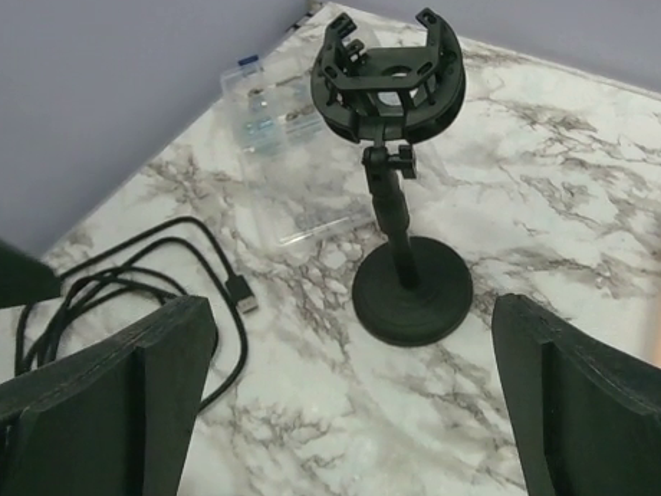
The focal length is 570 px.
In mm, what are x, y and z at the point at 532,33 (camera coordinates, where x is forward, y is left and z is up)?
(639, -237, 252)

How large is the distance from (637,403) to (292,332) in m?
0.462

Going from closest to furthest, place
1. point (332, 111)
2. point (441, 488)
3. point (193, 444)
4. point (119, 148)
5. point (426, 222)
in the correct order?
point (332, 111)
point (441, 488)
point (193, 444)
point (426, 222)
point (119, 148)

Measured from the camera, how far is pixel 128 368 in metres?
0.100

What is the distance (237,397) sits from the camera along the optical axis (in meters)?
0.502

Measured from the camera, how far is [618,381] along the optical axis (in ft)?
0.272

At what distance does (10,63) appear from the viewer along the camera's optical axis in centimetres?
58.8

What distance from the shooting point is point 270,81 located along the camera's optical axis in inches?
28.46

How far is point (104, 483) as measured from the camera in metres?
0.091

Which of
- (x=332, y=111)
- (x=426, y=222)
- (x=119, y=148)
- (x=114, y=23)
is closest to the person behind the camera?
(x=332, y=111)

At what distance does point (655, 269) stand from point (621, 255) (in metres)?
0.031

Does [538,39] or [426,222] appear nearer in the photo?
[426,222]

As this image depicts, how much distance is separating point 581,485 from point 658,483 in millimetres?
26

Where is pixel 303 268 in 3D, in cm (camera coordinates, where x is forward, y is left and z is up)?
(56.3, 2.5, -2.0)

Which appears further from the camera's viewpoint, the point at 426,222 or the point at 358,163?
the point at 358,163

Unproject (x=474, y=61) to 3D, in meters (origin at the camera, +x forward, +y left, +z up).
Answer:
(0.674, -0.177, 0.229)

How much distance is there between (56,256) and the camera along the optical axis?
65.1 centimetres

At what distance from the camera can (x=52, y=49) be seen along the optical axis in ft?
2.003

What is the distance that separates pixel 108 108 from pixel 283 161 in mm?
225

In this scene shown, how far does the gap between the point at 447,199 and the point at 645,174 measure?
19.5 centimetres

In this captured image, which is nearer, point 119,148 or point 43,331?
point 43,331

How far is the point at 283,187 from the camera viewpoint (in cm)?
62.8

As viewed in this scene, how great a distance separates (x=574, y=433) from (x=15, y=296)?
23.2 cm
